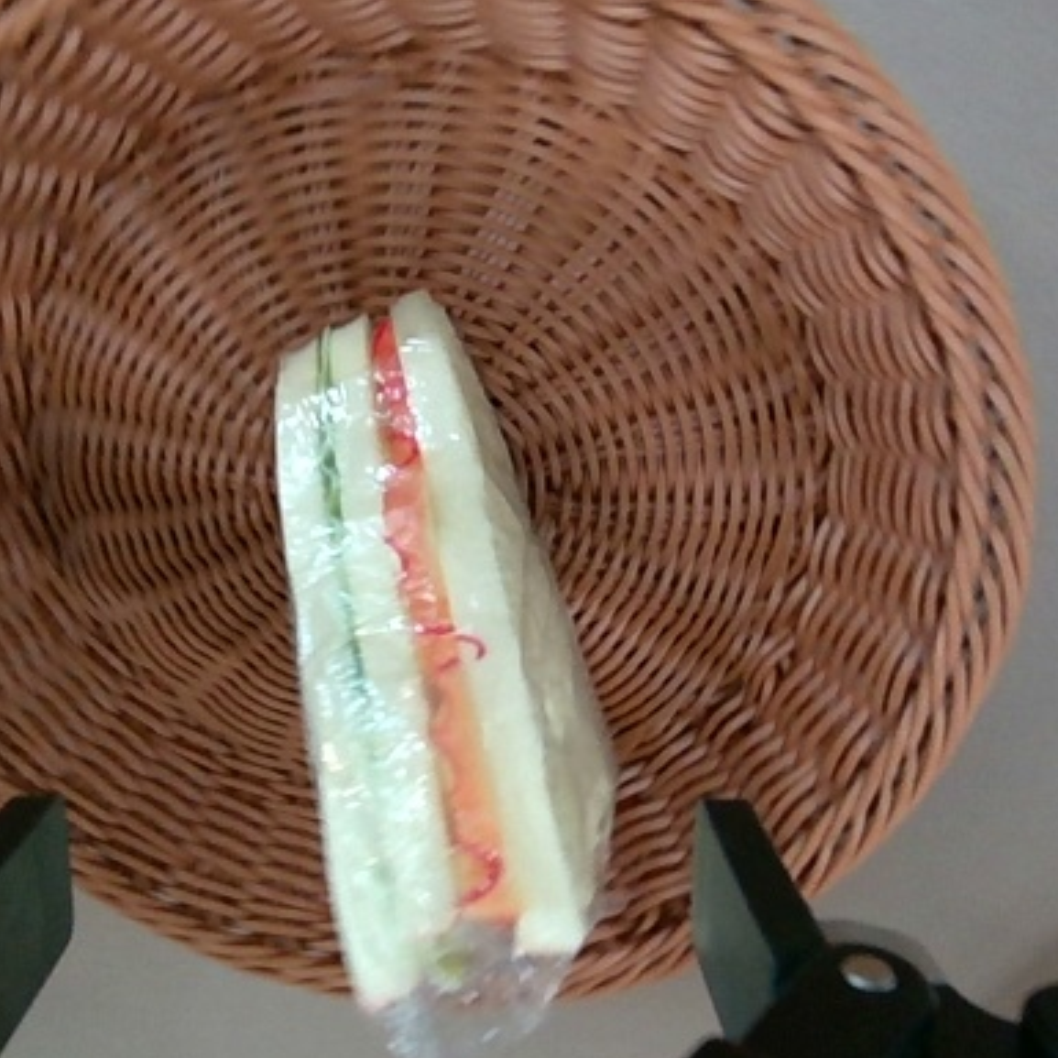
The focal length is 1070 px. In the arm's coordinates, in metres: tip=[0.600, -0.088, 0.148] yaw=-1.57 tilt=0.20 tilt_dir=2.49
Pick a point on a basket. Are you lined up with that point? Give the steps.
Basket: at (78, 237)
Where the gripper would land: (446, 627)
Offset right in the picture ~ -0.108 m
Offset up in the picture ~ 0.071 m
Picture right, in the arm's axes = (cos(yaw), sin(yaw)) = (cos(-1.57), sin(-1.57)) = (0.001, -1.000)
Picture up, in the arm's axes = (-sin(yaw), cos(yaw)) = (1.000, 0.001)
Move = offset right * picture right + offset up * picture up = -0.108 * (0.001, -1.000) + 0.071 * (1.000, 0.001) = (0.071, 0.108) m
Target = tip + move = (0.600, -0.088) + (0.071, 0.108) = (0.671, 0.020) m
Distance to move = sqrt(0.071**2 + 0.108**2) = 0.129 m
Lined up (within 0.02 m)? 0.129 >= 0.02, so no
